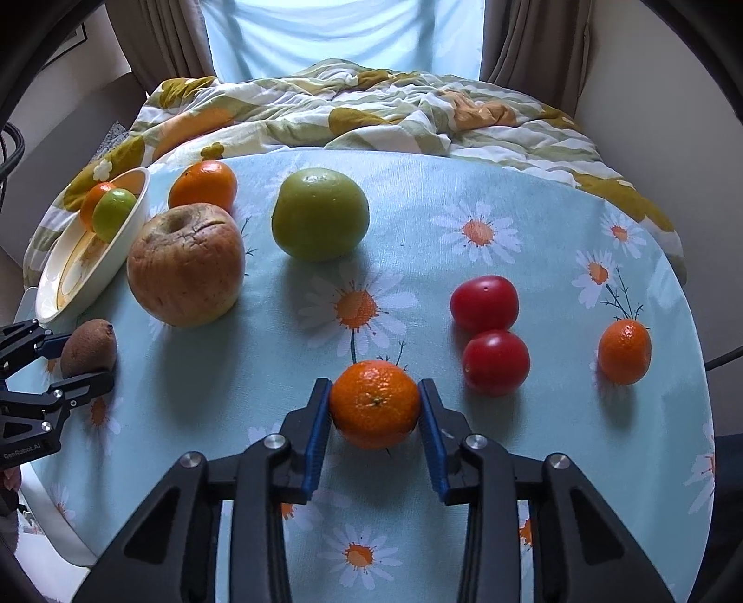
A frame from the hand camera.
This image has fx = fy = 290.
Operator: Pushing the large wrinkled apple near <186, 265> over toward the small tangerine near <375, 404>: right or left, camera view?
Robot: Right.
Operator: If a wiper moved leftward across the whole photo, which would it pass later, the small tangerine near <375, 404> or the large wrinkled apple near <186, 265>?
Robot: The large wrinkled apple.
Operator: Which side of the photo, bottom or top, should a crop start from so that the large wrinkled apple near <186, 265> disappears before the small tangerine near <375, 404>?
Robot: Top.
